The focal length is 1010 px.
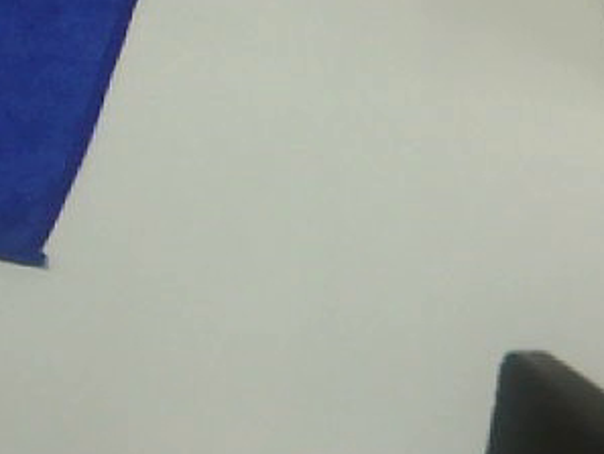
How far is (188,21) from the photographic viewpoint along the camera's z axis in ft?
1.427

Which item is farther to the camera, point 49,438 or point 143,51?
point 143,51

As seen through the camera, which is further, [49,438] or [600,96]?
[600,96]

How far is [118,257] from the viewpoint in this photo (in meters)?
0.375

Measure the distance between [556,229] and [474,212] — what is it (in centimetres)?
3.1

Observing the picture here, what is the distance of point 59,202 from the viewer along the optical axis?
382 millimetres

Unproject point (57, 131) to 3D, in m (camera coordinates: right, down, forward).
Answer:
(-0.097, -0.038, 0.397)

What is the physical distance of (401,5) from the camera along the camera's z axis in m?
0.456

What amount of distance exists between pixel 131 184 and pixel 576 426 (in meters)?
0.305

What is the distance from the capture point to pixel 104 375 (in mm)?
351

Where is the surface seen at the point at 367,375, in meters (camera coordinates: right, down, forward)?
(0.022, 0.052, 0.366)

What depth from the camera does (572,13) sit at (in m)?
0.465

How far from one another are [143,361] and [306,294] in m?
0.065

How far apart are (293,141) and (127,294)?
9.5 cm

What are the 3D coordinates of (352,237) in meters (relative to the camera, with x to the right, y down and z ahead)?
(0.019, 0.004, 0.393)

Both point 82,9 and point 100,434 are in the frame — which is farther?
point 82,9

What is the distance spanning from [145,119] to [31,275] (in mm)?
82

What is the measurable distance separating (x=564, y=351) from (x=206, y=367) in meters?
0.128

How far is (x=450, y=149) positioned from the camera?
0.420 meters

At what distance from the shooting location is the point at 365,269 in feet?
1.268

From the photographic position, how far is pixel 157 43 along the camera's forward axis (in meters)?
0.426
